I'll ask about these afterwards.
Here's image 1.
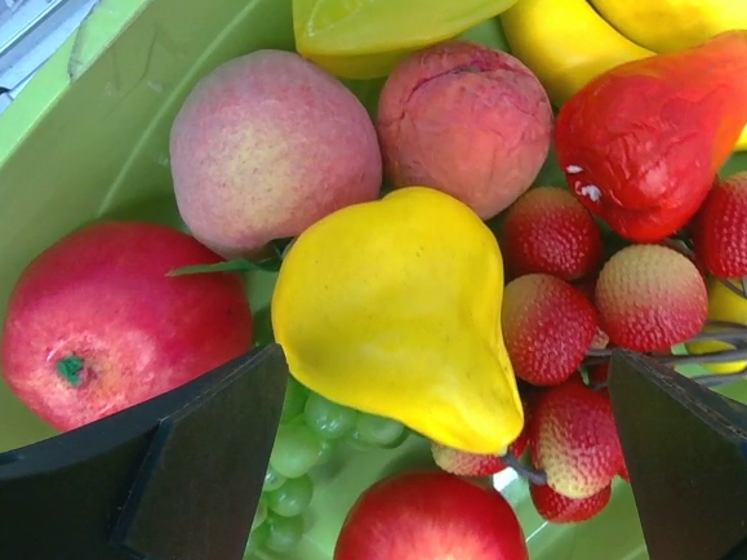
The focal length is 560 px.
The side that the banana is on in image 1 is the right.
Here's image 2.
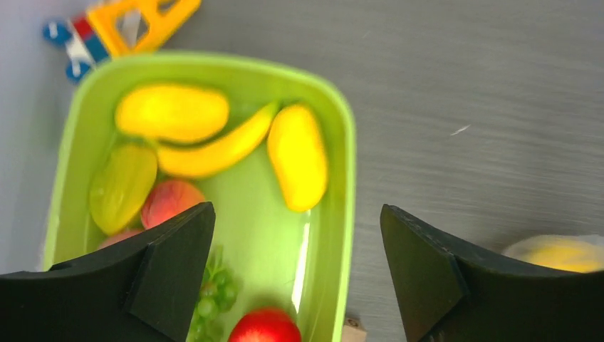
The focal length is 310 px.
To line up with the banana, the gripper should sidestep left.
